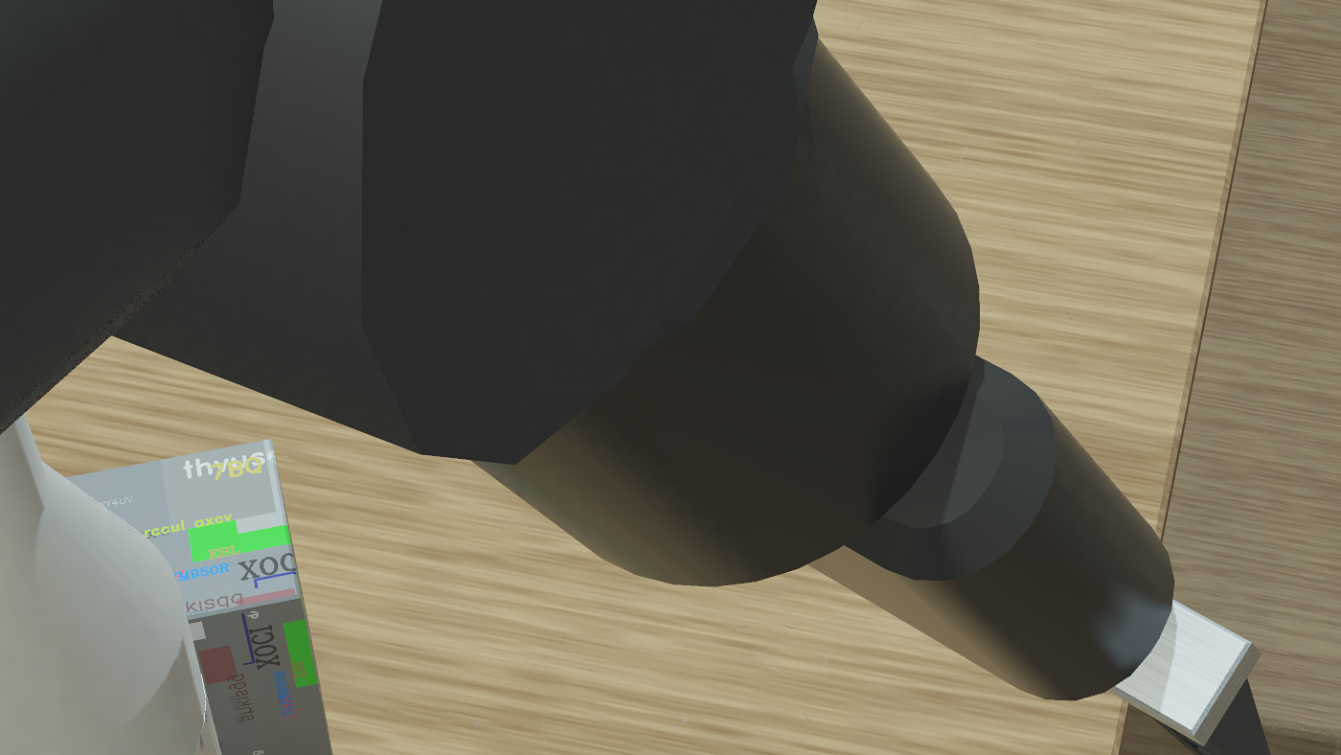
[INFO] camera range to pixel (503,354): 10.3 in
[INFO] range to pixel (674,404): 13.1 in
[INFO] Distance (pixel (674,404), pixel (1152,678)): 4.4 in
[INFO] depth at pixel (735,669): 37.1 in
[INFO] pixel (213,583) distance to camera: 33.5 in
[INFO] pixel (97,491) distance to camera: 34.4 in
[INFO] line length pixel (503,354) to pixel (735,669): 27.1 in
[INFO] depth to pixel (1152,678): 16.5 in
